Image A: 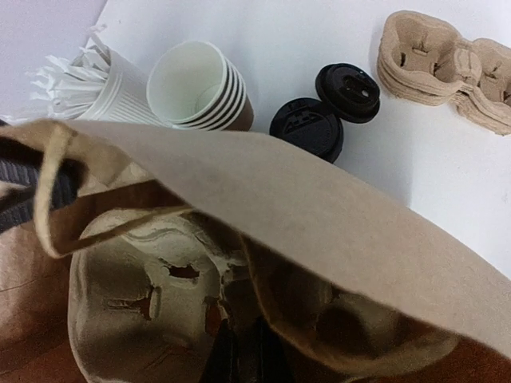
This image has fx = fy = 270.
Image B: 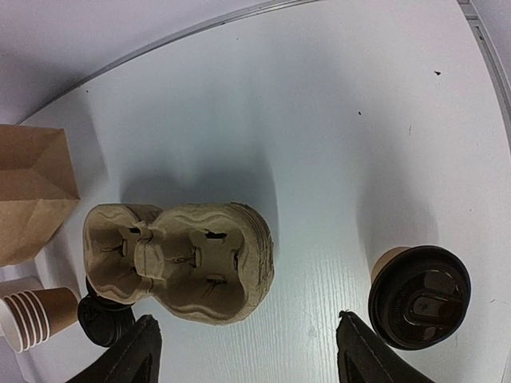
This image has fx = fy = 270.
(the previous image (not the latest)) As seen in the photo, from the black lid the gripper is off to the left.
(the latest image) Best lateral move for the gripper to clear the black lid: left.
